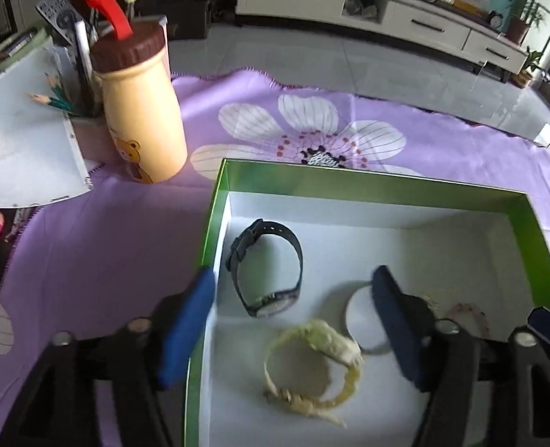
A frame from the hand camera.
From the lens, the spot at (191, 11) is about 1.15 m away.
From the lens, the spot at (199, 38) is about 1.29 m away.
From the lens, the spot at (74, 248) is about 0.22 m away.
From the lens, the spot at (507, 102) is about 1.35 m away.
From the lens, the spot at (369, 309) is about 0.21 m away.
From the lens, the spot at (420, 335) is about 0.07 m away.
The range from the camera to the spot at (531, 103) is 1.45 m.
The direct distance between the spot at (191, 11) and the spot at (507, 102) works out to 2.07 m.
